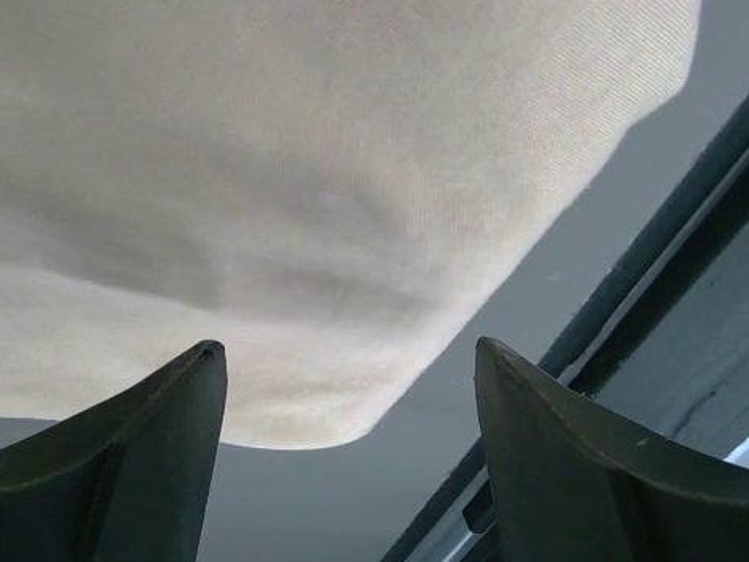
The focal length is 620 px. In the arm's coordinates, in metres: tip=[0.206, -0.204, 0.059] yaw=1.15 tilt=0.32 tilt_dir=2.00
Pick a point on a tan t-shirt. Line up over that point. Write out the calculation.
Tan t-shirt: at (140, 124)
Spot straight below the gripper: (314, 243)
Offset right in the image ~ -0.042 m
Offset up in the image ~ 0.043 m
Image right, in the arm's axes = (cos(yaw), sin(yaw)) = (cos(1.15), sin(1.15)) = (0.408, 0.913)
Image up, in the arm's axes = (-sin(yaw), cos(yaw)) = (-0.913, 0.408)
Move = offset right * image right + offset up * image up = -0.042 * (0.408, 0.913) + 0.043 * (-0.913, 0.408) = (-0.056, -0.021) m
New position = tip + move = (0.206, -0.204) + (-0.056, -0.021) = (0.150, -0.225) m
Length of the move = sqrt((-0.056)**2 + (-0.021)**2) = 0.060 m
Already lined up (within 0.02 m)? 0.060 >= 0.02, so no
